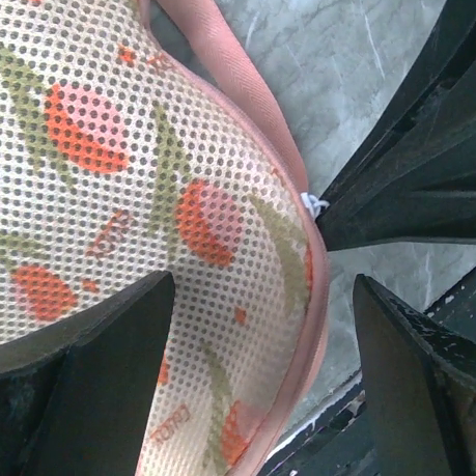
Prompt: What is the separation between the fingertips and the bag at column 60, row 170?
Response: 7 cm.

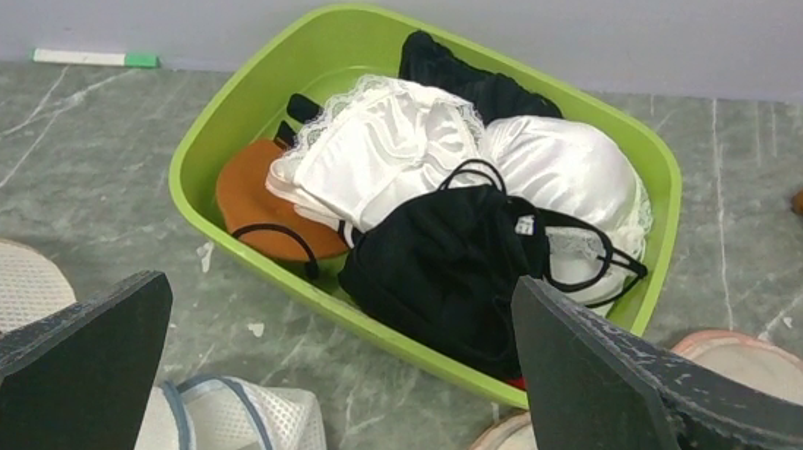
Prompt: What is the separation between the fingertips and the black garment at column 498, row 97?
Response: 41 cm.

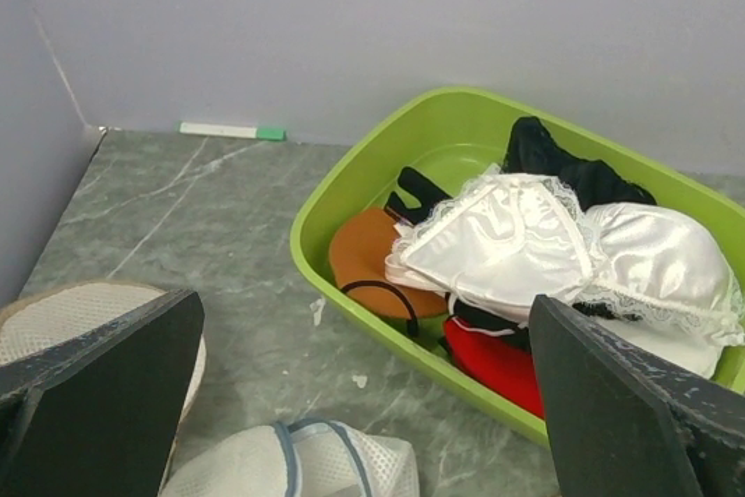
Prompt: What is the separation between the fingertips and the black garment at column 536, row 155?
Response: 41 cm.

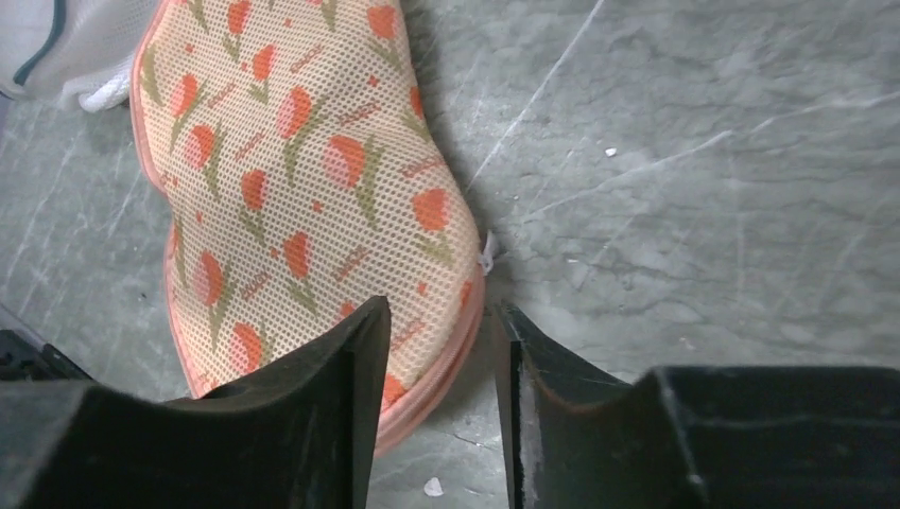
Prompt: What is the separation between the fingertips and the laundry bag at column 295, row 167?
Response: 13 cm.

